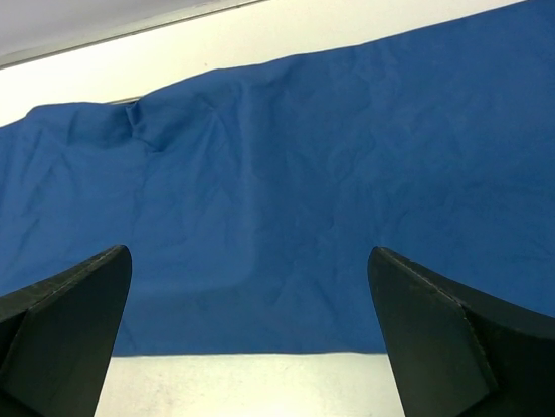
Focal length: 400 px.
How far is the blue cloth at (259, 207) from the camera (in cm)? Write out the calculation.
Physical size ≈ 33.4 cm
Endpoints: (237, 68), (282, 352)
Apparent size = √((282 - 237)² + (352 - 68)²) = 288 px
Depth = focal length · physical size / apparent size = 400 · 33.4 / 288 = 46.4 cm
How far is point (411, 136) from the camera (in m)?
0.45
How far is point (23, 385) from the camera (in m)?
0.08
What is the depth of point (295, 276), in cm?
41.1
